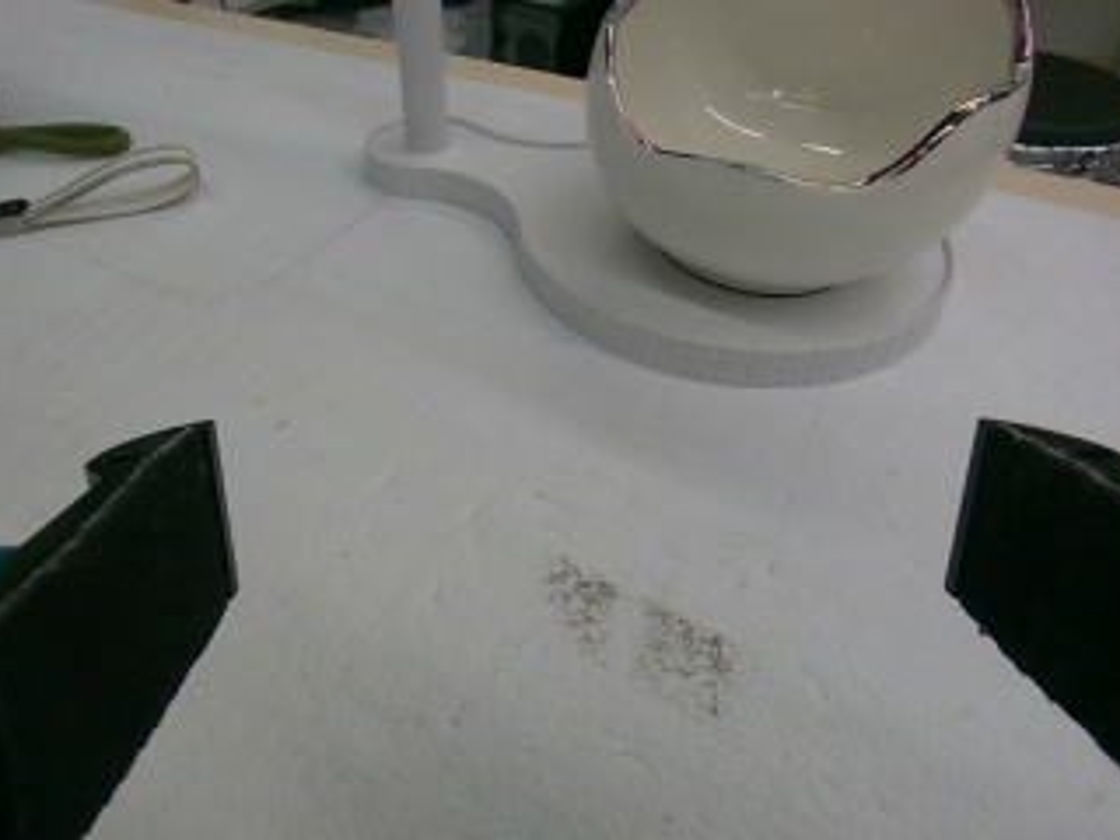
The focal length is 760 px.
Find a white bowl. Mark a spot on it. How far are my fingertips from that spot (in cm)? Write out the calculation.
Where the fingertips would meet: pixel (566, 478), depth ≈ 11.2 cm
White bowl: pixel (813, 131), depth ≈ 27.9 cm
Ahead = object depth - fingertip depth = 27.9 - 11.2 = 16.7 cm
Right of the fingertips ≈ 10.5 cm
Down from the fingertips ≈ -11.6 cm
Distance = √(ahead² + right² + down²) = √(16.7² + 10.5² + (-11.6)²) = 22.9 cm
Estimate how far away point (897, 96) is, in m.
0.257
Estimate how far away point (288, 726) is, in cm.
16.8
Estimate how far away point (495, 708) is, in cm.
17.0
